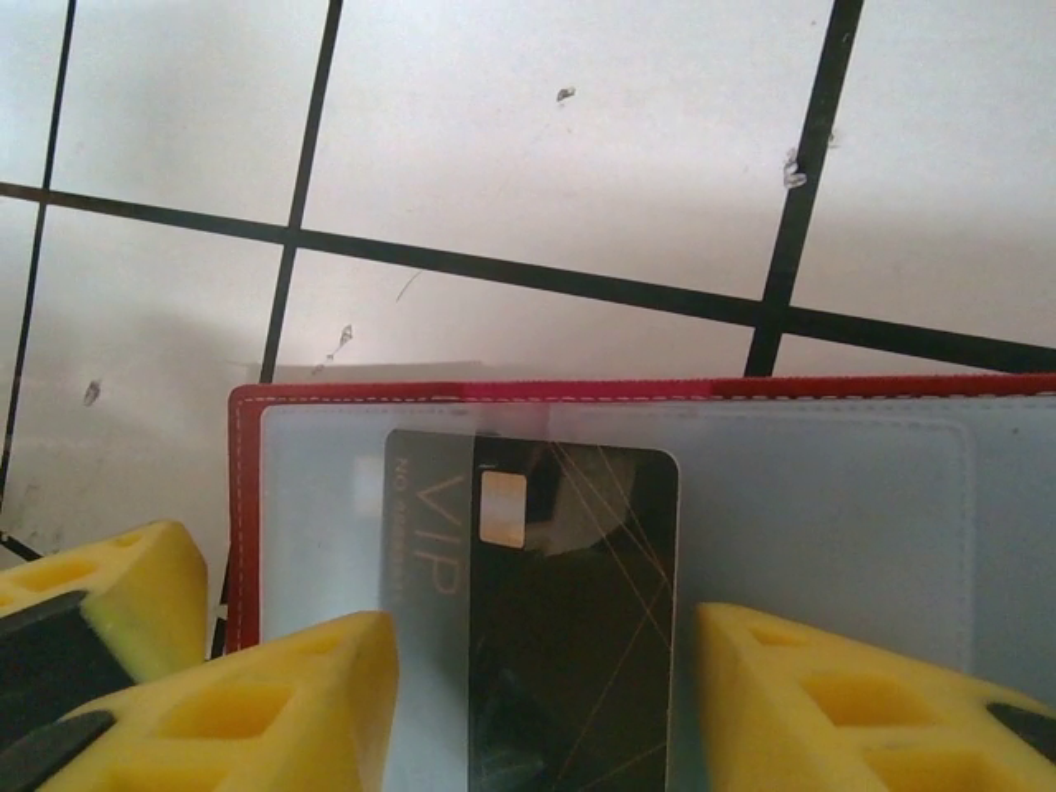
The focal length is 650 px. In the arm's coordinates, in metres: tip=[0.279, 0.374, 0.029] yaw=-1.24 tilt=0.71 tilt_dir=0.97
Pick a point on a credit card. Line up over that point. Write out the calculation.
Credit card: at (561, 561)
Going straight down, the gripper lands at: (562, 631)
Offset right in the picture ≈ -0.001 m
Offset up in the picture ≈ 0.011 m
Picture right, in the arm's axes = (cos(yaw), sin(yaw)) = (cos(-1.24), sin(-1.24)) = (0.325, -0.946)
Picture up, in the arm's axes = (-sin(yaw), cos(yaw)) = (0.946, 0.325)
Move = offset right × picture right + offset up × picture up = -0.001 × (0.325, -0.946) + 0.011 × (0.946, 0.325) = (0.010, 0.005) m
Goal = tip + move = (0.279, 0.374) + (0.010, 0.005) = (0.289, 0.379) m
Distance to move = √(0.010² + 0.005²) = 0.011 m
Lined up already (within 0.02 m)? 0.011 < 0.02, so yes
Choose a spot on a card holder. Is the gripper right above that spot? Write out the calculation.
Card holder: at (660, 395)
Going straight down, the gripper lands at: (562, 631)
Offset right in the picture ≈ 0.016 m
Offset up in the picture ≈ 0.036 m
Picture right, in the arm's axes = (cos(yaw), sin(yaw)) = (cos(-1.24), sin(-1.24)) = (0.325, -0.946)
Picture up, in the arm's axes = (-sin(yaw), cos(yaw)) = (0.946, 0.325)
Move = offset right × picture right + offset up × picture up = 0.016 × (0.325, -0.946) + 0.036 × (0.946, 0.325) = (0.039, -0.003) m
Goal = tip + move = (0.279, 0.374) + (0.039, -0.003) = (0.318, 0.371) m
Distance to move = √(0.039² + (-0.003)²) = 0.039 m
Lined up (within 0.02 m)? 0.039 ≥ 0.02, so no
